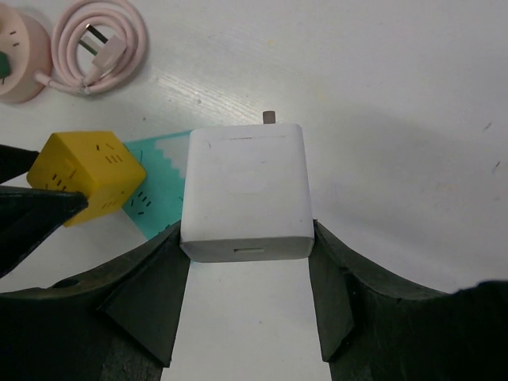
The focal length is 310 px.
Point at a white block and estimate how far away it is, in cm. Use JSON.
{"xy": [248, 212], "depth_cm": 12.6}
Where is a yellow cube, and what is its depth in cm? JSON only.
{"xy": [89, 163], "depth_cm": 24.6}
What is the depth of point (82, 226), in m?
0.35
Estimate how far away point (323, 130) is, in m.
0.30
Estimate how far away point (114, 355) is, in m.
0.07
